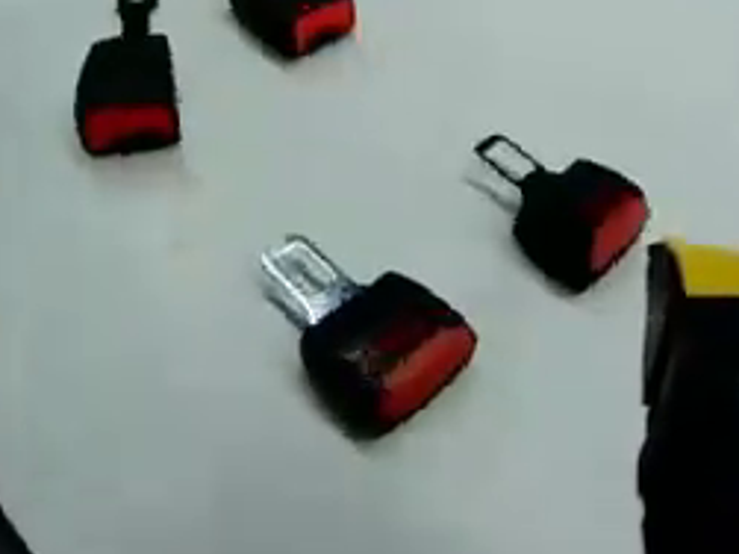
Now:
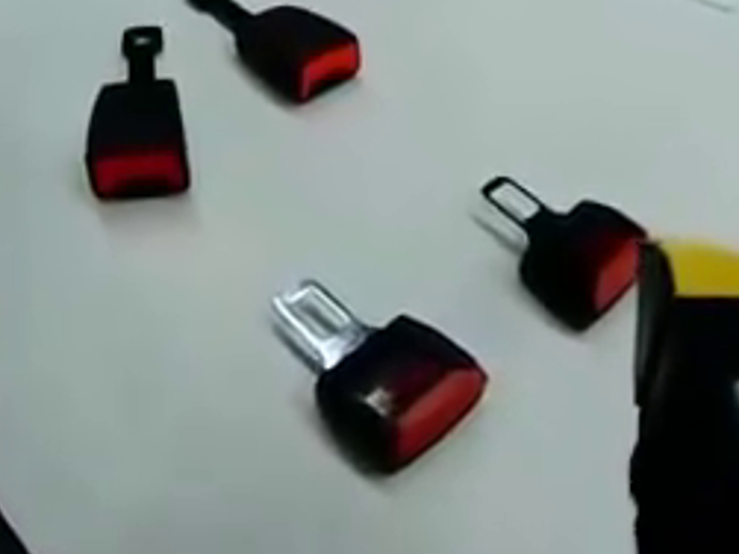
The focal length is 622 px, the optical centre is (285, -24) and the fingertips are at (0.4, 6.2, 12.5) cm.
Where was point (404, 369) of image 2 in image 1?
[392, 328]
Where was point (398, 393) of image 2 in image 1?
[386, 352]
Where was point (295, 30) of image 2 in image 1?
out of view
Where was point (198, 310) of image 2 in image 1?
[187, 269]
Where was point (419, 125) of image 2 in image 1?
[416, 82]
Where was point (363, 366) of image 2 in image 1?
[349, 324]
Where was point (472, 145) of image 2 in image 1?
[469, 102]
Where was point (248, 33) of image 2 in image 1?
out of view
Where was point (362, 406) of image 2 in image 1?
[348, 365]
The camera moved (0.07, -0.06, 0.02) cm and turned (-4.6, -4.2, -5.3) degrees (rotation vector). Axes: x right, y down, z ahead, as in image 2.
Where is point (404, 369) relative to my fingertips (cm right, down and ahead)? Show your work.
In image 1: (392, 328)
Lens distortion: too large to triangulate
Estimated depth ≈ 17.7 cm
Right of the camera ≈ 4.0 cm
Down from the camera ≈ 13.3 cm
Offset = (right, down, depth) - fingertips = (4.0, 13.3, 17.7) - (0.4, 6.2, 12.5) = (3.6, 7.1, 5.2) cm
Between the fingers? no
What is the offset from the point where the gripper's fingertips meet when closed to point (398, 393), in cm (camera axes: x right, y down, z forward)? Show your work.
In image 1: (386, 352)
Lens distortion: too large to triangulate
Estimated depth ≈ 16.9 cm
Right of the camera ≈ 3.7 cm
Down from the camera ≈ 13.7 cm
Offset = (right, down, depth) - fingertips = (3.7, 13.7, 16.9) - (0.4, 6.2, 12.5) = (3.3, 7.5, 4.4) cm
Between the fingers? no
